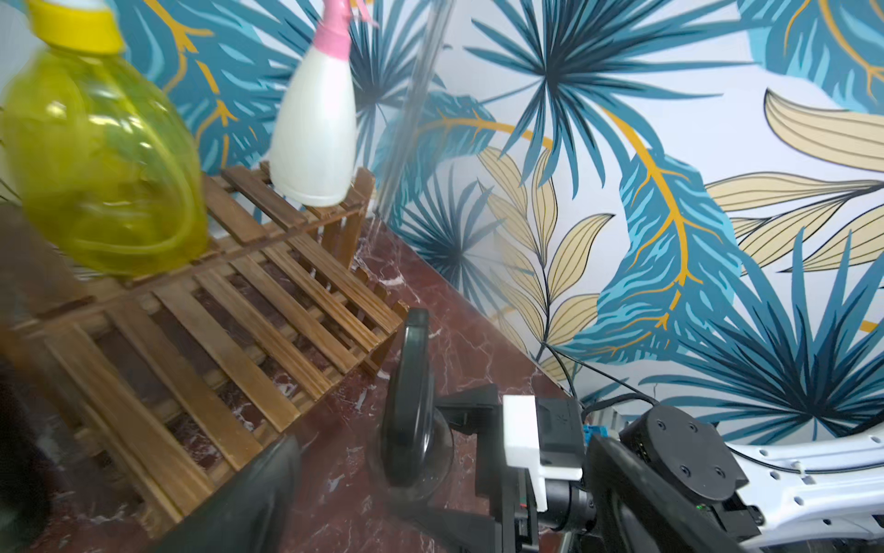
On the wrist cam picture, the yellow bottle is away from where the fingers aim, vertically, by 0.066m up.
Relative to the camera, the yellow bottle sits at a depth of 0.162m.
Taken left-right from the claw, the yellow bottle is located 0.178m to the left.
